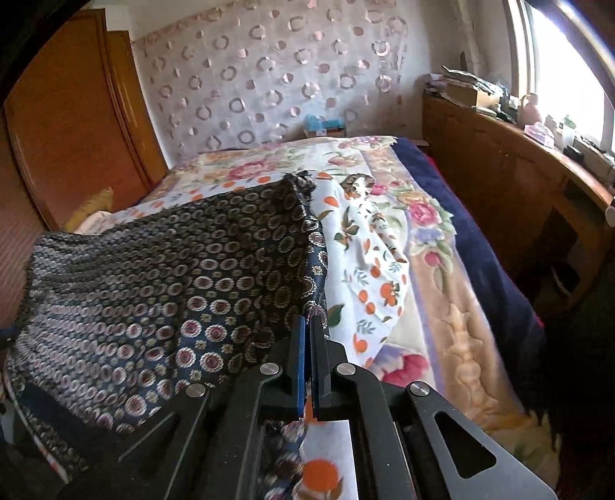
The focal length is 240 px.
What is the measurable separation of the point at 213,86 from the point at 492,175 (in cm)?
218.2

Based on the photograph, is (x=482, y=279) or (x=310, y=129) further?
(x=310, y=129)

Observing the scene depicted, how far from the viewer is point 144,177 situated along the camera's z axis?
1.138 meters

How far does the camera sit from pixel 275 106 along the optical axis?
172.2 centimetres

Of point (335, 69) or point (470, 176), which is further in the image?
point (335, 69)

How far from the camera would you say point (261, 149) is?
134.3 centimetres

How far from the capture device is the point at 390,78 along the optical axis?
1.454 metres

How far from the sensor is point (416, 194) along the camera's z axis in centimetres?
81.4

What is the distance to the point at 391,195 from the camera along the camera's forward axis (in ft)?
2.714

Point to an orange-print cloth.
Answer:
(369, 261)

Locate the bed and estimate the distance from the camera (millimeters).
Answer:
(461, 292), 517 millimeters

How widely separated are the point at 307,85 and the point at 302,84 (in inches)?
1.79

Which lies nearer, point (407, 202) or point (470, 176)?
point (407, 202)

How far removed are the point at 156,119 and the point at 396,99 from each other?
7.360ft

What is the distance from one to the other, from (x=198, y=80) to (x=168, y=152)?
2.733 feet

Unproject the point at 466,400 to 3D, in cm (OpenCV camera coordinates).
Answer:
(30.7, 26.2, 33.0)

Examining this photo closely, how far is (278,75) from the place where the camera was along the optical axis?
1.512 m

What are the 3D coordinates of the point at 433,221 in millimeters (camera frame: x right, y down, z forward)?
(417, -139, 706)

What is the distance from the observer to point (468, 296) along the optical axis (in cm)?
50.4
